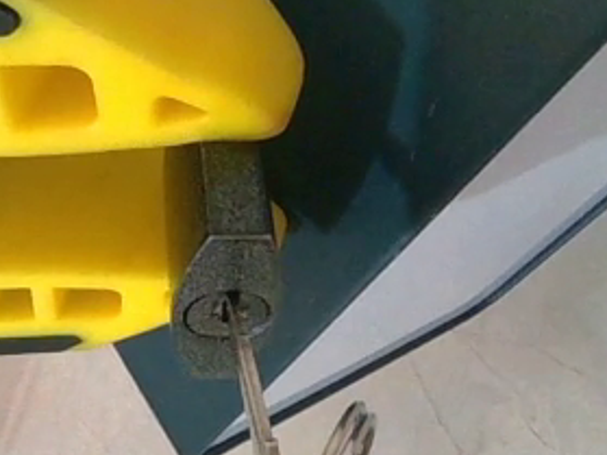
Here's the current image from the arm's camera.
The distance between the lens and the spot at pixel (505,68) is 10cm.
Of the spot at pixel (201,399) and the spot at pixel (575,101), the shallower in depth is the spot at pixel (575,101).
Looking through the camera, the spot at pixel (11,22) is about 8cm away.
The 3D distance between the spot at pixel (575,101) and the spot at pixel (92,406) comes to 36cm.
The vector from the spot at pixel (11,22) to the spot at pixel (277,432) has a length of 27cm.
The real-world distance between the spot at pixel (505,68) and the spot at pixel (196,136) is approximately 4cm.
